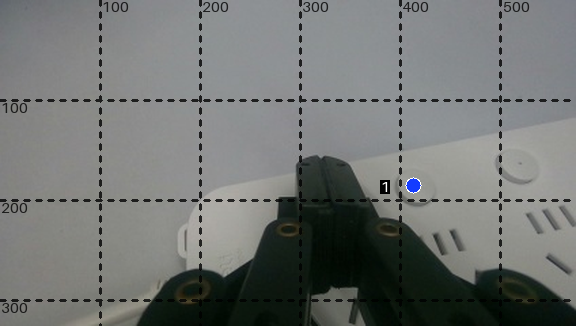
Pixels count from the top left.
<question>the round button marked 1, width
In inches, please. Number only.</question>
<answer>0.6</answer>
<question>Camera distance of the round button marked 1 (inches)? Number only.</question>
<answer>4.6</answer>
